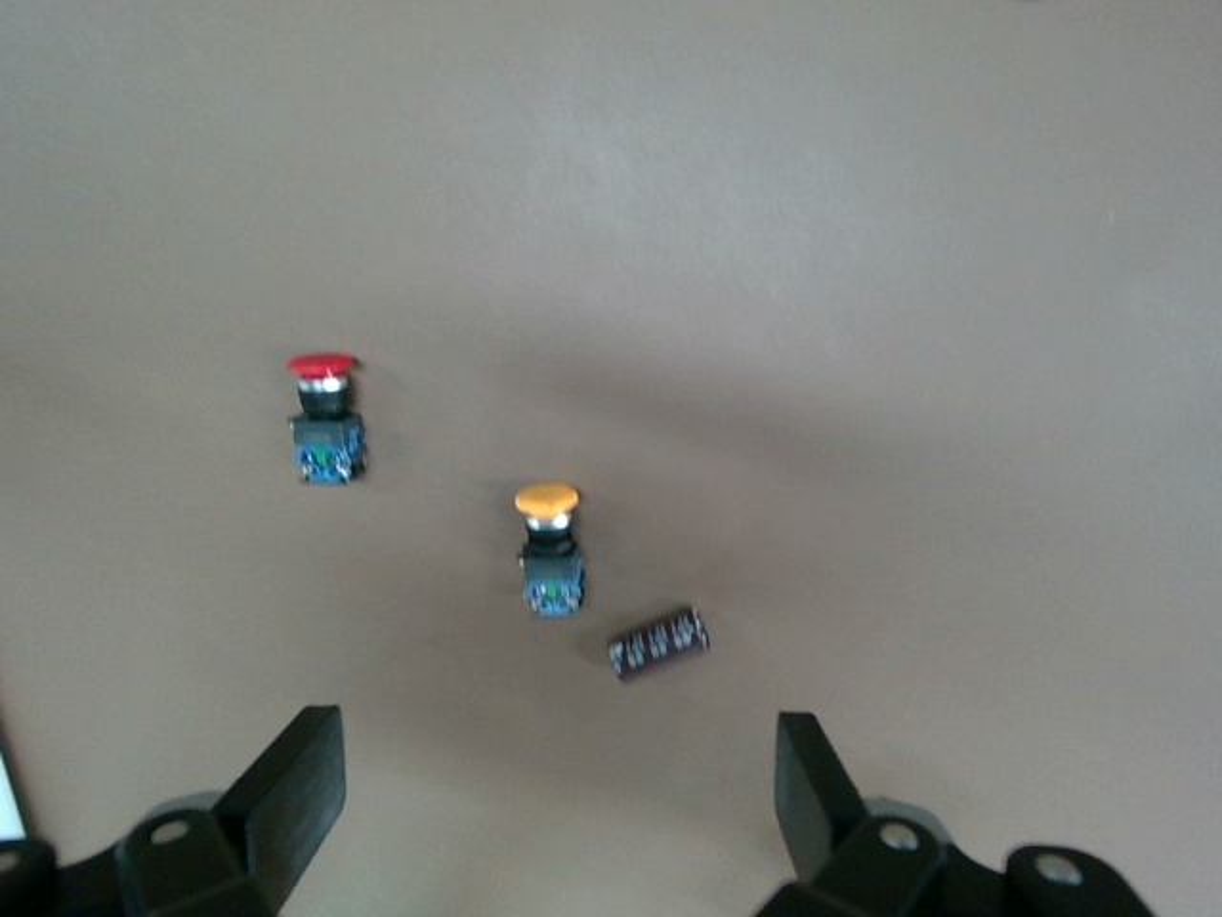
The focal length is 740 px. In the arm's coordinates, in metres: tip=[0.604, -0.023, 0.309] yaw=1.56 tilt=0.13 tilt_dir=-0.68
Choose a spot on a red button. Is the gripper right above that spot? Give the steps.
Red button: at (325, 417)
Where the gripper would land: (634, 448)
Offset right in the image ≈ -0.188 m
Offset up in the image ≈ 0.023 m
Image right, in the arm's axes = (cos(yaw), sin(yaw)) = (cos(1.56), sin(1.56)) = (0.011, 1.000)
Image up, in the arm's axes = (-sin(yaw), cos(yaw)) = (-1.000, 0.011)
Move = offset right × image right + offset up × image up = -0.188 × (0.011, 1.000) + 0.023 × (-1.000, 0.011) = (-0.025, -0.188) m
Target = tip + move = (0.604, -0.023) + (-0.025, -0.188) = (0.579, -0.211) m
Length of the move = √((-0.025)² + (-0.188)²) = 0.190 m
Lined up (within 0.02 m)? 0.190 ≥ 0.02, so no
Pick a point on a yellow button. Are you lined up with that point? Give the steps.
Yellow button: at (552, 547)
Where the gripper would land: (634, 448)
Offset right in the image ≈ -0.050 m
Offset up in the image ≈ -0.060 m
Image right, in the arm's axes = (cos(yaw), sin(yaw)) = (cos(1.56), sin(1.56)) = (0.011, 1.000)
Image up, in the arm's axes = (-sin(yaw), cos(yaw)) = (-1.000, 0.011)
Move = offset right × image right + offset up × image up = -0.050 × (0.011, 1.000) + (-0.060) × (-1.000, 0.011) = (0.059, -0.051) m
Target = tip + move = (0.604, -0.023) + (0.059, -0.051) = (0.663, -0.074) m
Length of the move = √(0.059² + (-0.051)²) = 0.078 m
Lined up (within 0.02 m)? 0.078 ≥ 0.02, so no
